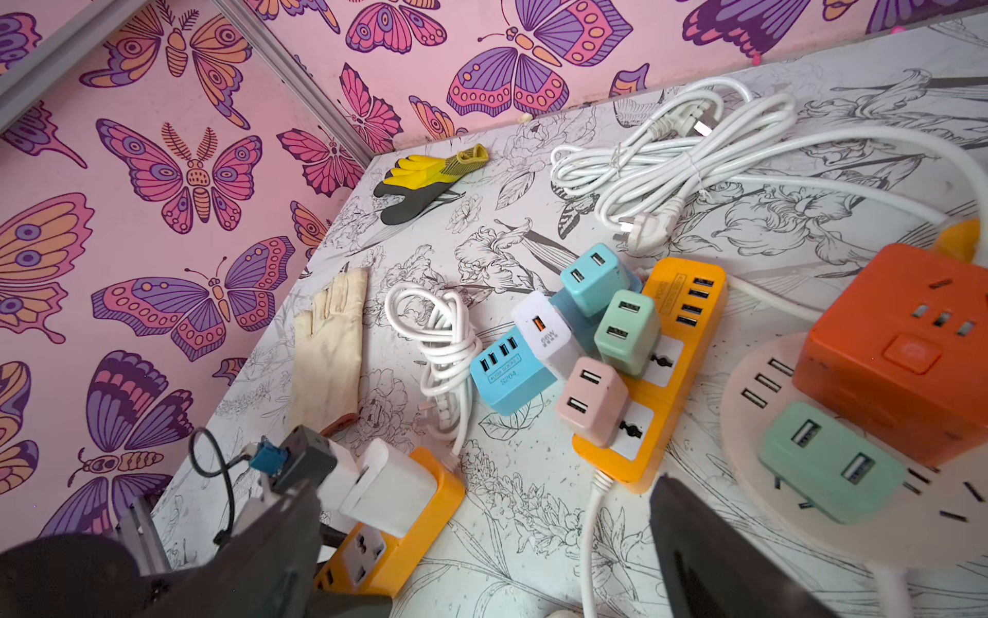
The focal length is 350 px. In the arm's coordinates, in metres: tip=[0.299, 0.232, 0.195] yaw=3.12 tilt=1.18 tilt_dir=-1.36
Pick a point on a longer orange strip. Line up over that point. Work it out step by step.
Longer orange strip: pixel (680, 343)
Going straight down, the gripper lands at: (626, 553)
Offset right in the picture ≈ 0.068 m
Offset up in the picture ≈ 0.107 m
Picture right, in the arm's axes = (cos(yaw), sin(yaw)) = (cos(3.12), sin(3.12)) = (-1.000, 0.022)
Picture up, in the arm's axes = (-sin(yaw), cos(yaw)) = (-0.022, -1.000)
Move = offset right * picture right + offset up * picture up = 0.068 * (-1.000, 0.022) + 0.107 * (-0.022, -1.000) = (-0.070, -0.106) m
New position = tip + move = (0.299, 0.232) + (-0.070, -0.106) = (0.229, 0.126) m
Length of the move = sqrt((-0.070)^2 + (-0.106)^2) = 0.127 m
Already lined up (within 0.02 m)? 0.127 >= 0.02, so no
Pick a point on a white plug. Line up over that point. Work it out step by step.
White plug: pixel (390, 487)
Going straight down, the gripper lands at: (626, 553)
Offset right in the picture ≈ -0.130 m
Offset up in the picture ≈ 0.032 m
Picture right, in the arm's axes = (cos(yaw), sin(yaw)) = (cos(3.12), sin(3.12)) = (-1.000, 0.022)
Picture up, in the arm's axes = (-sin(yaw), cos(yaw)) = (-0.022, -1.000)
Move = offset right * picture right + offset up * picture up = -0.130 * (-1.000, 0.022) + 0.032 * (-0.022, -1.000) = (0.129, -0.035) m
New position = tip + move = (0.299, 0.232) + (0.129, -0.035) = (0.428, 0.197) m
Length of the move = sqrt(0.129^2 + (-0.035)^2) = 0.134 m
Already lined up (within 0.02 m)? 0.134 >= 0.02, so no
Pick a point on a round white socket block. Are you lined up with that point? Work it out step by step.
Round white socket block: pixel (775, 374)
Going straight down, the gripper lands at: (626, 553)
Offset right in the picture ≈ 0.110 m
Offset up in the picture ≈ 0.078 m
Picture right, in the arm's axes = (cos(yaw), sin(yaw)) = (cos(3.12), sin(3.12)) = (-1.000, 0.022)
Picture up, in the arm's axes = (-sin(yaw), cos(yaw)) = (-0.022, -1.000)
Move = offset right * picture right + offset up * picture up = 0.110 * (-1.000, 0.022) + 0.078 * (-0.022, -1.000) = (-0.112, -0.076) m
New position = tip + move = (0.299, 0.232) + (-0.112, -0.076) = (0.187, 0.156) m
Length of the move = sqrt((-0.112)^2 + (-0.076)^2) = 0.135 m
Lined up (within 0.02 m)? 0.135 >= 0.02, so no
